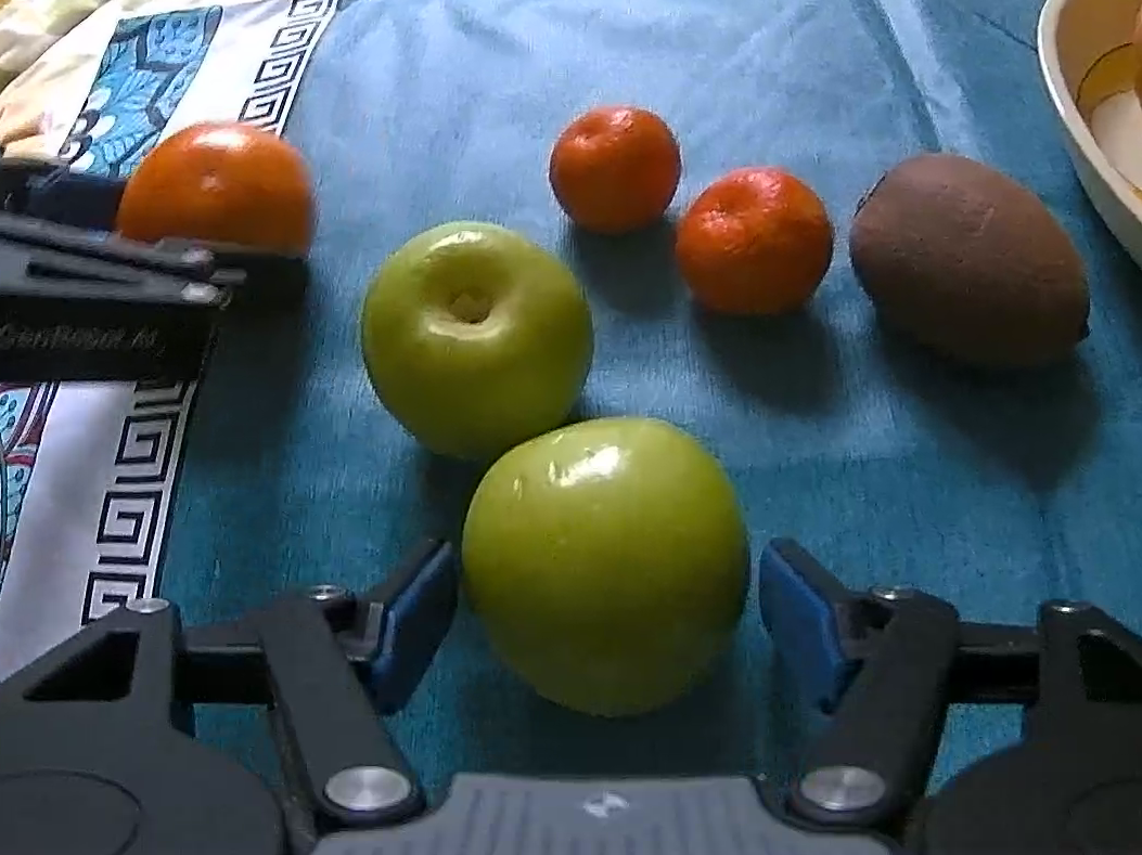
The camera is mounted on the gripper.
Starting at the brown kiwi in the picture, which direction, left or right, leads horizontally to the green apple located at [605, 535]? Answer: Left
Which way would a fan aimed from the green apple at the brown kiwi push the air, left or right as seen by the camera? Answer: Right
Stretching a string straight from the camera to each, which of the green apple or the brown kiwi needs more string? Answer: The brown kiwi
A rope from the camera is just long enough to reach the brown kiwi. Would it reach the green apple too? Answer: Yes
